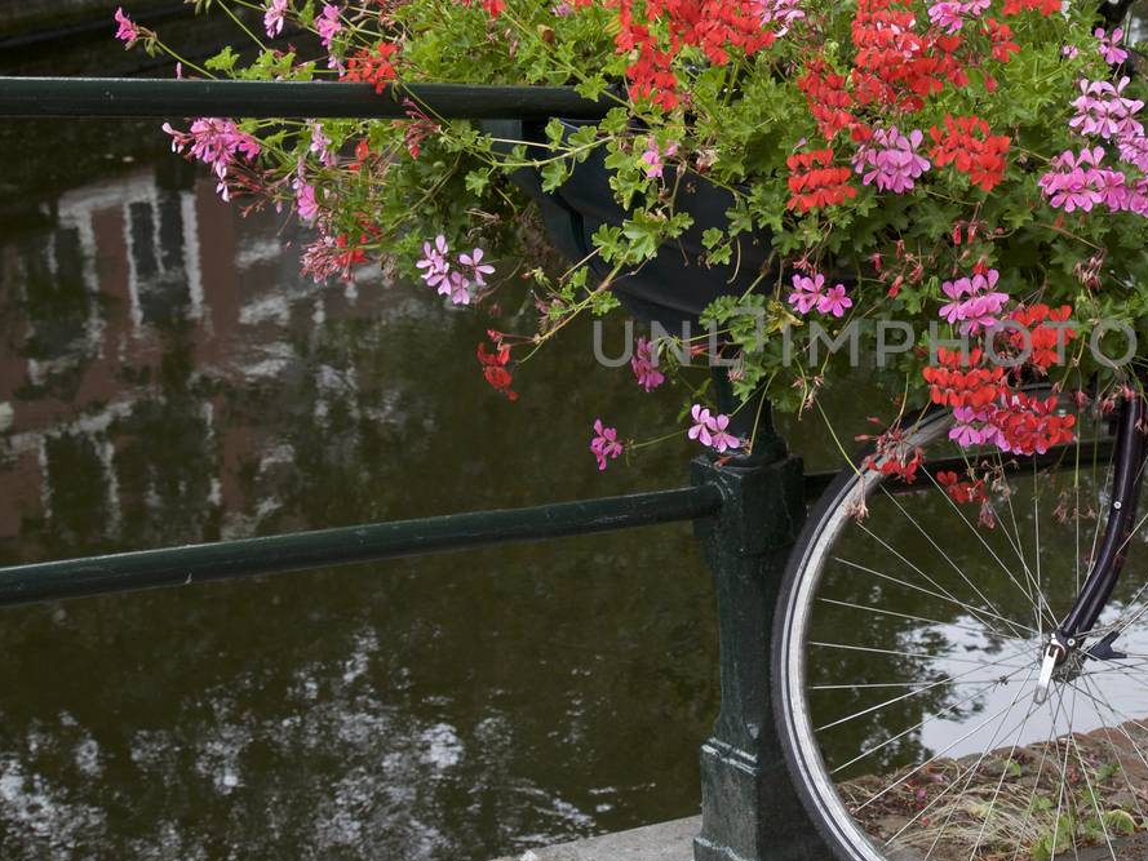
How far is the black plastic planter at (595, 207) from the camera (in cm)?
258.6
